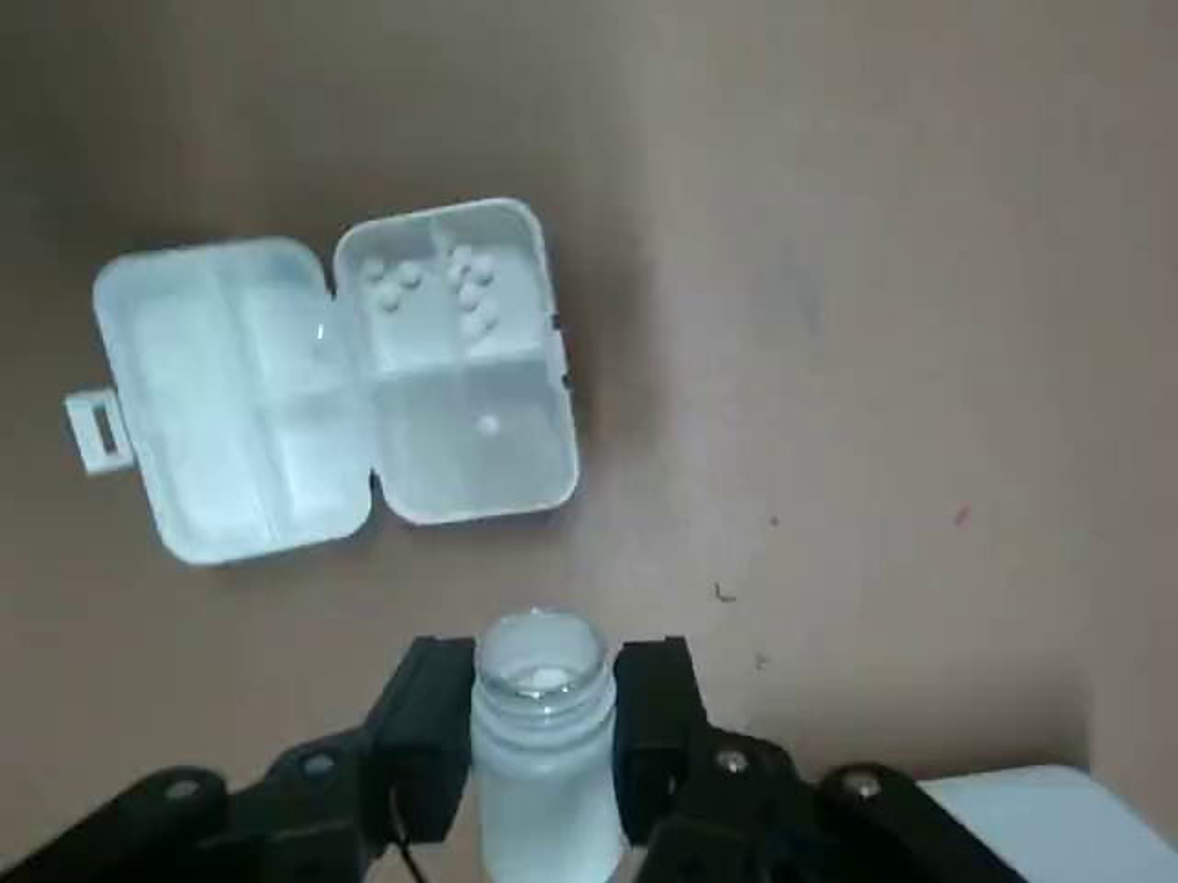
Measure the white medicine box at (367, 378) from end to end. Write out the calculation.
Actual span ≈ 16.4 cm
Opposite edges: (72, 424), (562, 349)
Span in the image = √((562 - 72)² + (424 - 349)²) = 496 px
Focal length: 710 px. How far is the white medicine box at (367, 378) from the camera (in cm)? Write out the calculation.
Depth = focal length · actual span / span in the image = 710 · 16.4 / 496 = 23.5 cm
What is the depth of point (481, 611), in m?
0.294
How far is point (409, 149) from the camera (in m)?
0.256
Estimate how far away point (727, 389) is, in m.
0.277
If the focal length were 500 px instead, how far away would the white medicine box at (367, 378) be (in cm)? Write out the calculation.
Depth = focal length · actual span / span in the image = 500 · 16.4 / 496 = 16.5 cm
